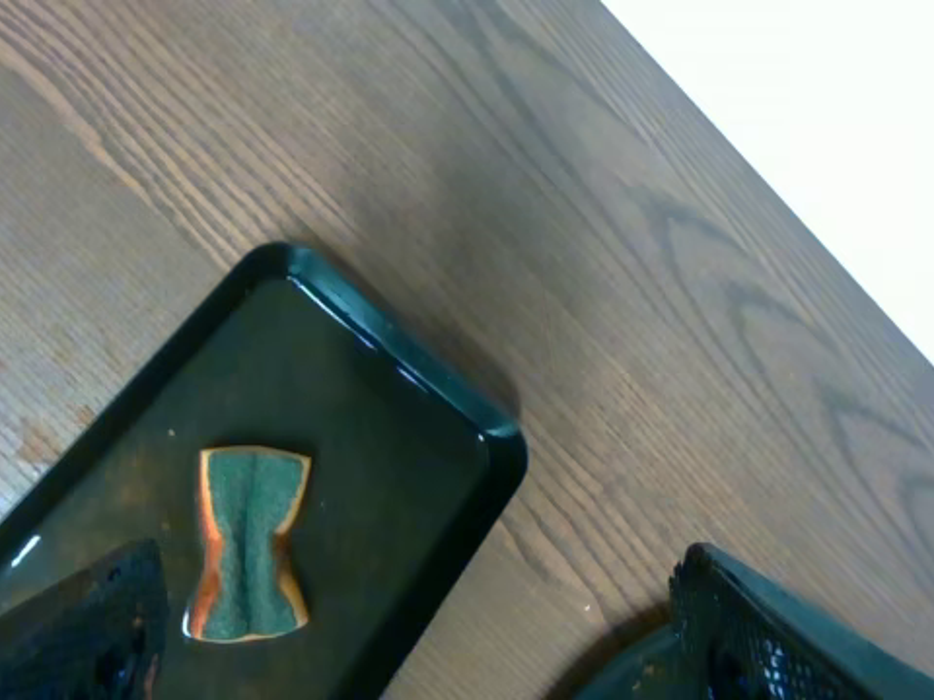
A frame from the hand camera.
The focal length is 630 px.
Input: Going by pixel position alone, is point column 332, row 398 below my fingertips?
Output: No
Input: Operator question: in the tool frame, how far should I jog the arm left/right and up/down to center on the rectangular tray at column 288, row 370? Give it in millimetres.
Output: Left 74 millimetres, down 94 millimetres
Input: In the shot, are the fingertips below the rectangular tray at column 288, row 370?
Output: Yes
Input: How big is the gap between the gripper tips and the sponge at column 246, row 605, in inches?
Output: Approximately 9.4 inches
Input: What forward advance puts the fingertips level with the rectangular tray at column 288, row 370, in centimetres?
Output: Approximately 24.2 centimetres
